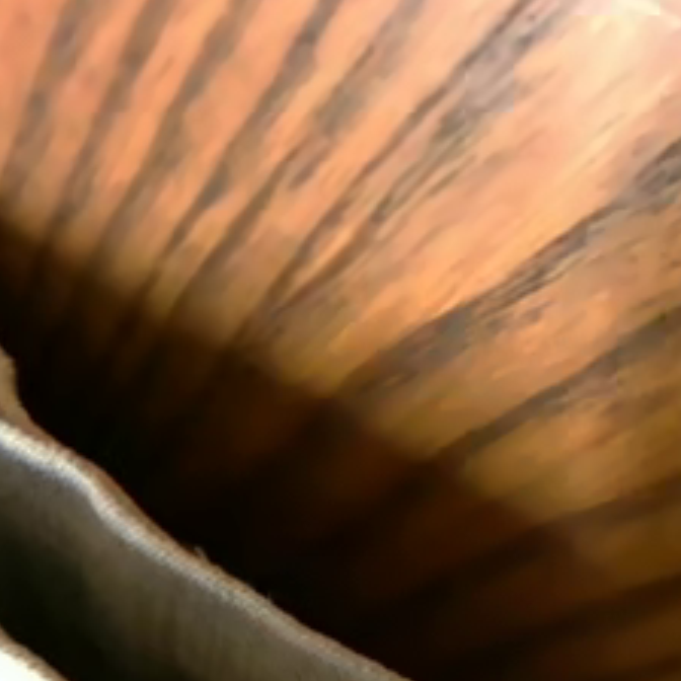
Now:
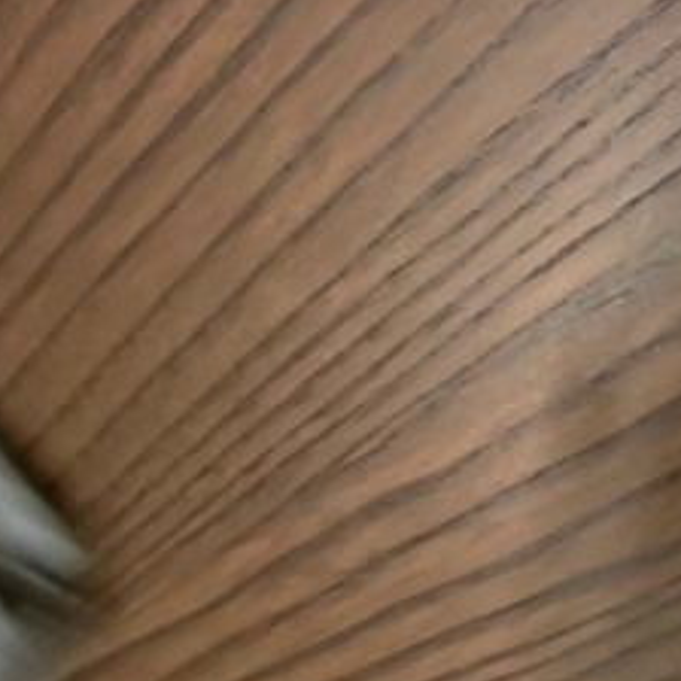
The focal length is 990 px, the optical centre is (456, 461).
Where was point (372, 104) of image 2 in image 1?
out of view
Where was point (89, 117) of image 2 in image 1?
out of view
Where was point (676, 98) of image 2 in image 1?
out of view
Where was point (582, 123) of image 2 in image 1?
out of view
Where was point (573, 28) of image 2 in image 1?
out of view
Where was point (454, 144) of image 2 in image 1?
out of view
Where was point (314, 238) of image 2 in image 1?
out of view
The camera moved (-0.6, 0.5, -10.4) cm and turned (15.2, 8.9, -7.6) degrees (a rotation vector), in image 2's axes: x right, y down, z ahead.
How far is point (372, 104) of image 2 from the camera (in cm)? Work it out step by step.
Match in image 1: out of view, so can't triangulate
Estimated depth ≈ 16.4 cm
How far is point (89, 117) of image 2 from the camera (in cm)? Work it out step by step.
Match in image 1: out of view, so can't triangulate
Estimated depth ≈ 18.4 cm
